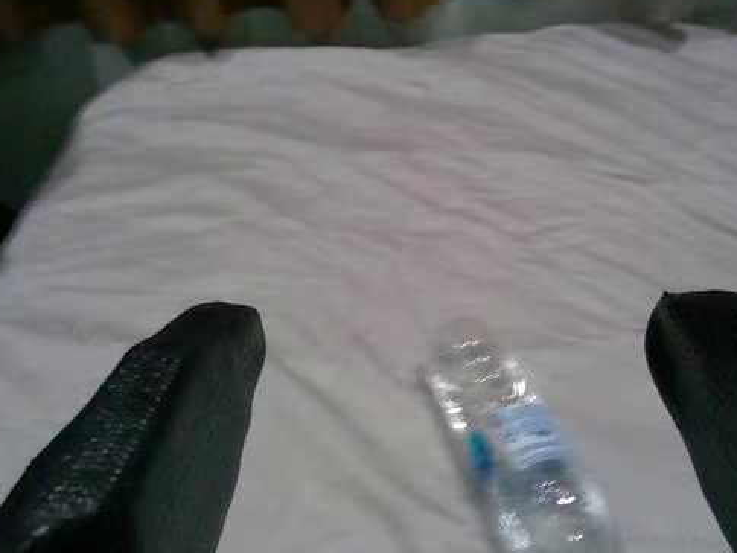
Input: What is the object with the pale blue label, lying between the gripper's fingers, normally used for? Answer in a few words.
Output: Holding drinking water
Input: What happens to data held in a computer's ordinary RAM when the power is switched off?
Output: It is lost, because ordinary RAM needs power to keep its contents.
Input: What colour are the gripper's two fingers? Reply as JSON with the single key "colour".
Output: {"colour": "black"}
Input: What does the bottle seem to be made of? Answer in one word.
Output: Plastic
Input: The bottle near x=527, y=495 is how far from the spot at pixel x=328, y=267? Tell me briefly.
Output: About 0.268 m.
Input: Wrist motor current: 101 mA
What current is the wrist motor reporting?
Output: The wrist motor is reporting a current of 101 mA.
